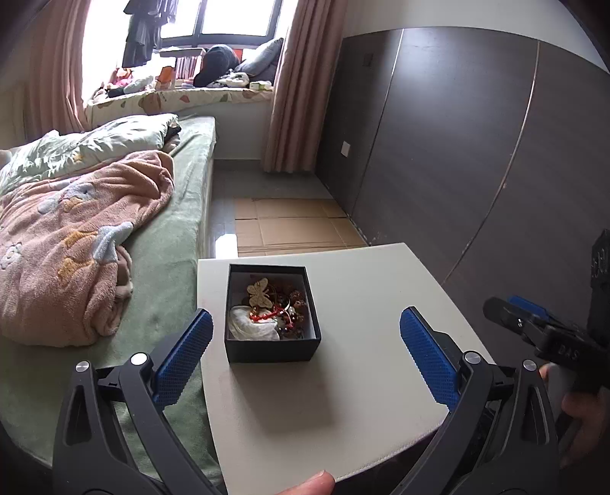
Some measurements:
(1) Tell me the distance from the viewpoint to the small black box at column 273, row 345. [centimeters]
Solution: 23.1 centimeters.
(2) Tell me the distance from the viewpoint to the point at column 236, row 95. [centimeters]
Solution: 138.5 centimeters.
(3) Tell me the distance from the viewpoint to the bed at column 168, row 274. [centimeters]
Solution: 33.6 centimeters.
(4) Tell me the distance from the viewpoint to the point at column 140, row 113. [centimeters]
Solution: 118.1 centimeters.
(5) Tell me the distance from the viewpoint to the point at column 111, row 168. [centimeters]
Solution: 39.2 centimeters.
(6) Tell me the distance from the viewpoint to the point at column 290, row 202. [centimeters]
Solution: 150.2 centimeters.
